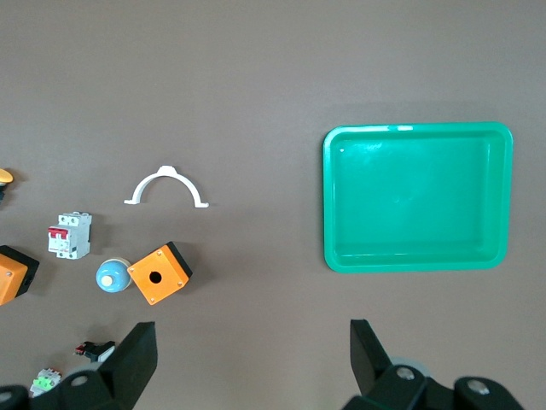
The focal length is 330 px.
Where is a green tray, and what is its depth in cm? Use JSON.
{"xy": [417, 261], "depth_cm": 59.9}
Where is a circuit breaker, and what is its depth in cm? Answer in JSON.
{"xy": [69, 236], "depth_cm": 55.9}
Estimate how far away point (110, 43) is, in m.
0.58
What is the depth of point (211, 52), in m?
0.58
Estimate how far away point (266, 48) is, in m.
0.58
